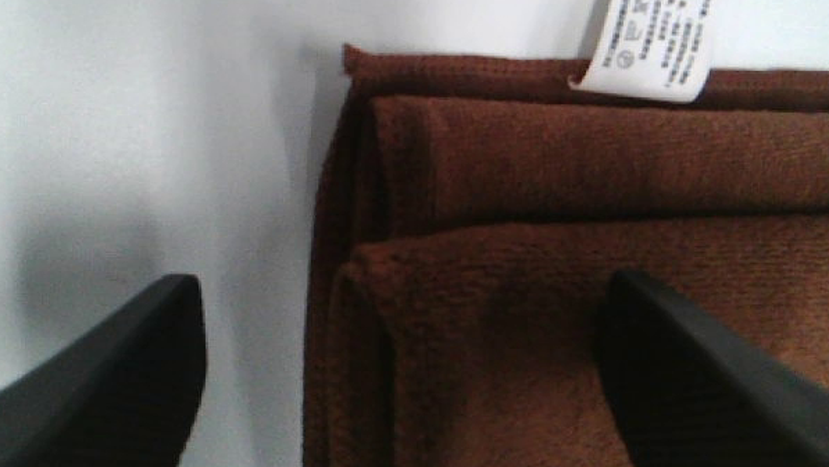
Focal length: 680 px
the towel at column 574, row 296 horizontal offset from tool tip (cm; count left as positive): -3.0
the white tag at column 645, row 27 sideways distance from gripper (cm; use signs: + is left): -5.3
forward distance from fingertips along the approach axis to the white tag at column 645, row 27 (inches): 1.8
